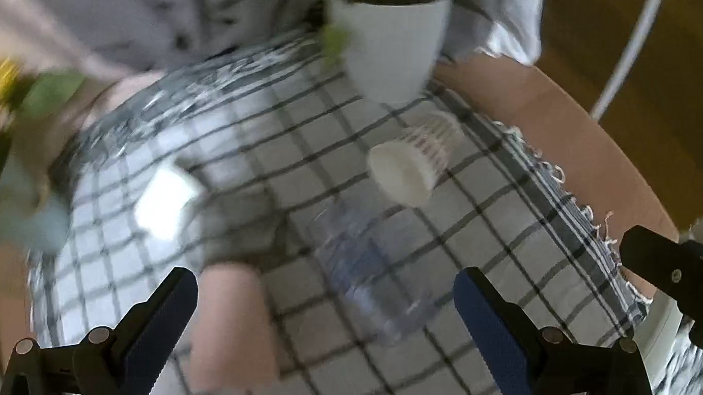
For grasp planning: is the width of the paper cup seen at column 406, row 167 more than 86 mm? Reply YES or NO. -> NO
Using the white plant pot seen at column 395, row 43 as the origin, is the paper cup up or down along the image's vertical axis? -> down
